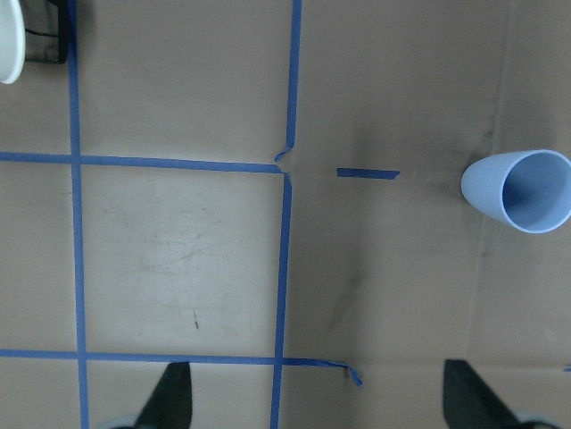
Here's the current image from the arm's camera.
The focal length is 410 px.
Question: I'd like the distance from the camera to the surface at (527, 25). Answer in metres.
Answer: It's about 0.459 metres away.

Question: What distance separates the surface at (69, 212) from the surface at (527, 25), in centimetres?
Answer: It comes to 56.0 centimetres.

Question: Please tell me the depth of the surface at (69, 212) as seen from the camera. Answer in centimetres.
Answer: About 47.3 centimetres from the camera.

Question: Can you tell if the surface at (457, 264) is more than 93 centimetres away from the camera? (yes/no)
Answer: no

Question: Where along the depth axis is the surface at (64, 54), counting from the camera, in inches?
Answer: Its depth is about 17.4 inches.

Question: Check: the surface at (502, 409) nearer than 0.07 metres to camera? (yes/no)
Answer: no

